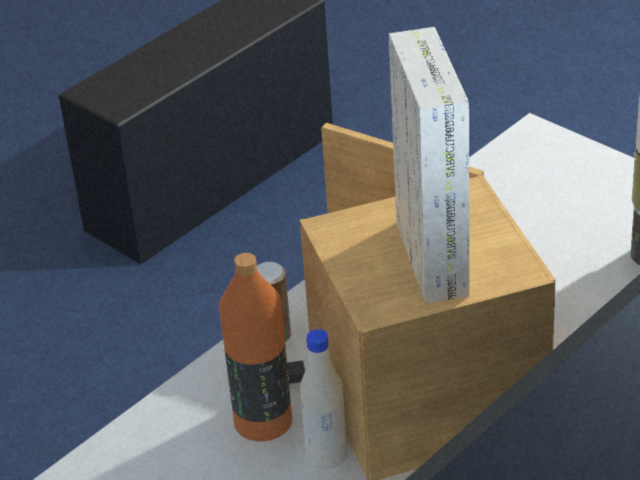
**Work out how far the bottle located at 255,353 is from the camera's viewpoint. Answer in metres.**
~2.39 meters

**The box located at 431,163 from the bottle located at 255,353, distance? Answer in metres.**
~0.43 meters

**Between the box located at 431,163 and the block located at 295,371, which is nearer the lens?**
the box

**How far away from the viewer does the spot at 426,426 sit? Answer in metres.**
~2.39 meters

